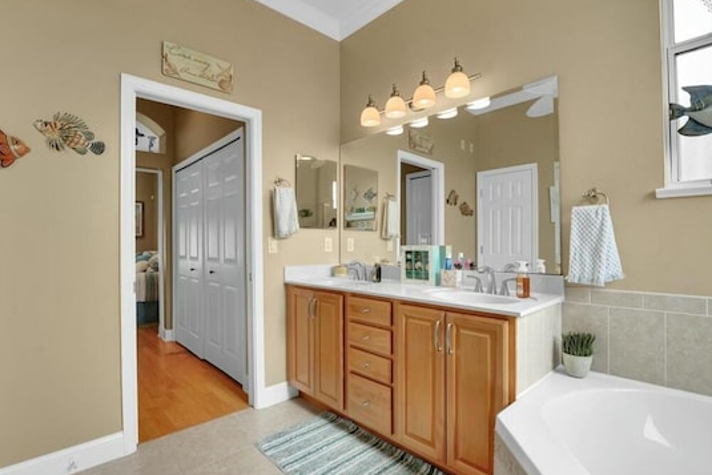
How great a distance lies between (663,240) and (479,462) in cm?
125

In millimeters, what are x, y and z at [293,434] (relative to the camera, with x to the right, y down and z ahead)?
(-393, 1227, 2115)

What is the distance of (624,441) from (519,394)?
426 millimetres

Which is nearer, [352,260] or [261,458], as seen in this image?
[261,458]

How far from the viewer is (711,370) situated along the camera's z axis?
1.42 m

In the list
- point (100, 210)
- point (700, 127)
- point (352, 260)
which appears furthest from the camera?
point (352, 260)

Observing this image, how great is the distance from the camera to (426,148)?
2.41 meters

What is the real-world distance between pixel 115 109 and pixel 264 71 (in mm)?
1089

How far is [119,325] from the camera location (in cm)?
191

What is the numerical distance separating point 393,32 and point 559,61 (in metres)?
1.31

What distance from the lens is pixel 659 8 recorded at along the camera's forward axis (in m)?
1.54

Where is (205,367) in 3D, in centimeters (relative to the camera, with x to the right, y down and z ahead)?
(-146, 126, 327)

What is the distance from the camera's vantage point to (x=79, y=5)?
1811 mm

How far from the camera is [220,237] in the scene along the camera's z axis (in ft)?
10.2

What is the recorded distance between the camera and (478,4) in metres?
2.14

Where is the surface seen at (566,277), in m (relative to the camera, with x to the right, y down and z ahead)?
(1.05, 0.20, 1.74)

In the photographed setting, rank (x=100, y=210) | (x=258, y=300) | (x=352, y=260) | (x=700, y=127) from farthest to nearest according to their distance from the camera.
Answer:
(x=352, y=260), (x=258, y=300), (x=100, y=210), (x=700, y=127)

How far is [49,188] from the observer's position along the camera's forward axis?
5.61ft

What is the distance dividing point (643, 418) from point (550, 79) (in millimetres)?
1632

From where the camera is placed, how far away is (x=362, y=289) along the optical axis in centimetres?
210

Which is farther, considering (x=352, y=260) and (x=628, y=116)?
(x=352, y=260)

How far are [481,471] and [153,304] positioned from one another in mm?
4920

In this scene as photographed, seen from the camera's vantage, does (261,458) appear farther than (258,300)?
No
